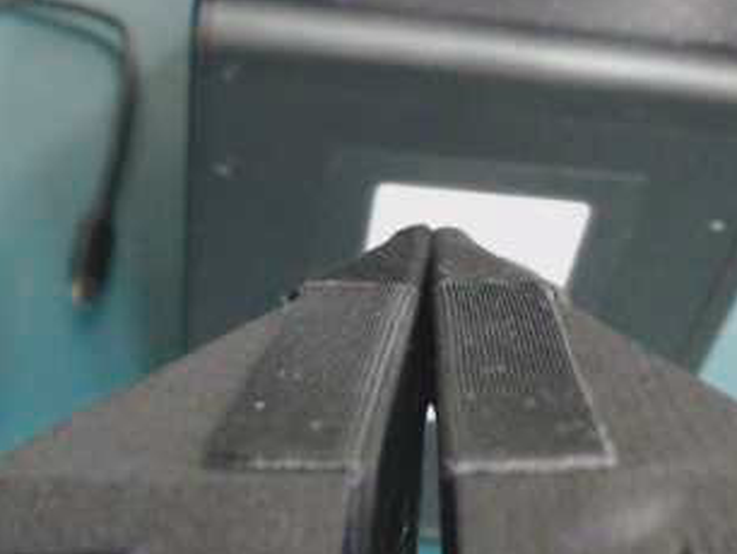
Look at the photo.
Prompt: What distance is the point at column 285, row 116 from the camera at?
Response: ~28.4 cm

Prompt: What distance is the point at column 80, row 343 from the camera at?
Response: ~45.1 cm

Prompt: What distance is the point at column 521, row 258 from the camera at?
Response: ~31.6 cm

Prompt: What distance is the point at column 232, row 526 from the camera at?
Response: ~8.7 cm

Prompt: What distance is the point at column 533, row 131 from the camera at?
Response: ~28.4 cm

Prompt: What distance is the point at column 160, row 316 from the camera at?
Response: ~45.9 cm

